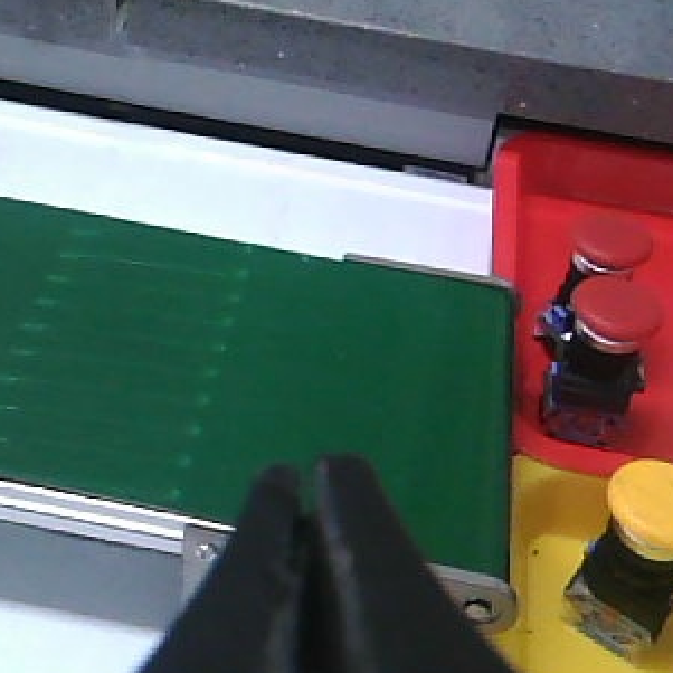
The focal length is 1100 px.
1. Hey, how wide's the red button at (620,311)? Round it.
around 4 cm
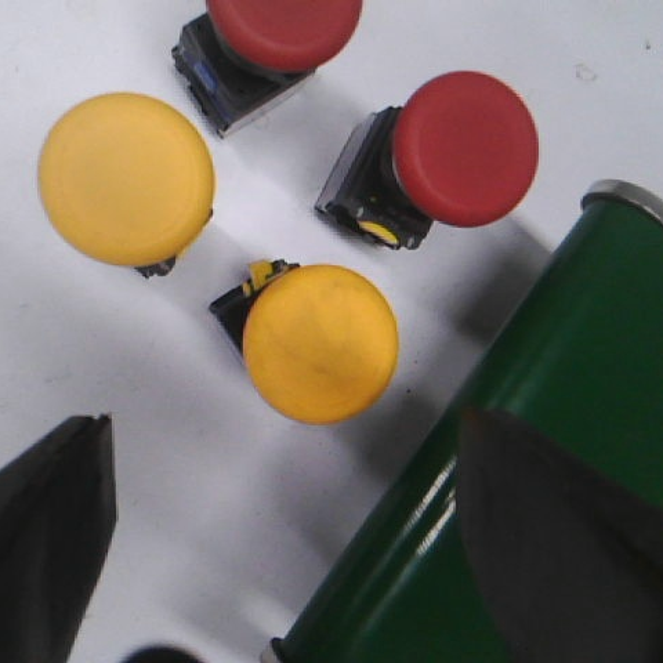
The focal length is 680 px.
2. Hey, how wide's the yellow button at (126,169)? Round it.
around 4 cm
